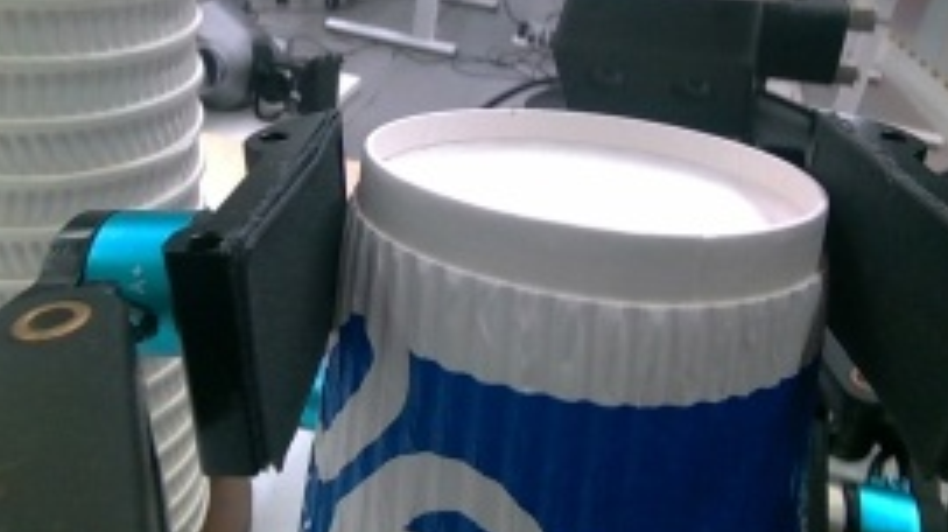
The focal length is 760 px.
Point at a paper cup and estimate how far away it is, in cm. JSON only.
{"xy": [571, 390], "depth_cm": 7.3}
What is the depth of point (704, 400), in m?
0.075
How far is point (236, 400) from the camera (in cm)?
7.2
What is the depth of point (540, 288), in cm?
7.2
